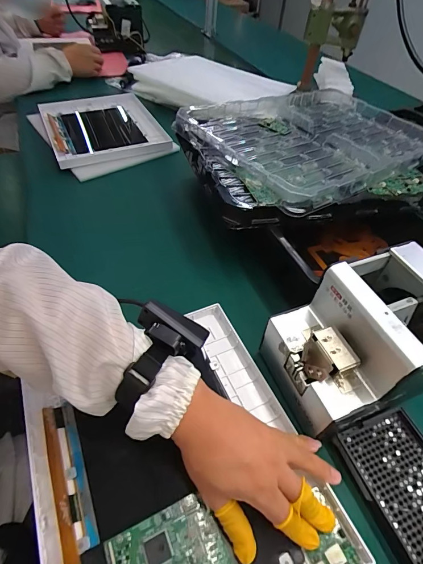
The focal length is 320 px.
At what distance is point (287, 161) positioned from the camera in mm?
574

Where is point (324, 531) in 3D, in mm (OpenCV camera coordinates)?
(102, 226, 293)

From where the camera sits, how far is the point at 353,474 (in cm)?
33.0

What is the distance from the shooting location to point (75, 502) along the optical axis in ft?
1.004

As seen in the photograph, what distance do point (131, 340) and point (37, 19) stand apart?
2.332 meters

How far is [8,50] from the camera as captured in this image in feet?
4.728

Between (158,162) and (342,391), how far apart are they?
2.337ft

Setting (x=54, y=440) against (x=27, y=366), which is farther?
(x=54, y=440)

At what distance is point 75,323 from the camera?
0.909 feet

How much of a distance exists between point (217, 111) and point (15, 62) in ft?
3.003

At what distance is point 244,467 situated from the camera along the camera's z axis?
0.273 m

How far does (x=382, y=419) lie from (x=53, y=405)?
37.2cm

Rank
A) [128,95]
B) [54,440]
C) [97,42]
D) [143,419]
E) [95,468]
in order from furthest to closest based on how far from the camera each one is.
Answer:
[97,42] → [128,95] → [95,468] → [54,440] → [143,419]

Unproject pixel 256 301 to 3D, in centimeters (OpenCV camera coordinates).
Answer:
(9.8, 4.2, 71.0)

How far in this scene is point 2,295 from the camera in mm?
262

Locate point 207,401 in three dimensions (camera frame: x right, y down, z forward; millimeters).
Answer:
(-3, 109, 293)

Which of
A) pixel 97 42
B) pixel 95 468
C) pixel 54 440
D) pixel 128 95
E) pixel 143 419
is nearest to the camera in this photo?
pixel 143 419

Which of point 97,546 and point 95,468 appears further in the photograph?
point 95,468

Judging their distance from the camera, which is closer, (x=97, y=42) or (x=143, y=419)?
(x=143, y=419)

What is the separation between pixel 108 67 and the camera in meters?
1.768

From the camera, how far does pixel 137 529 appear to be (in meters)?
0.289

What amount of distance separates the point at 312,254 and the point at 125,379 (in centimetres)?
41.3

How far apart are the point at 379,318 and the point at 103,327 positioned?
24.9 cm
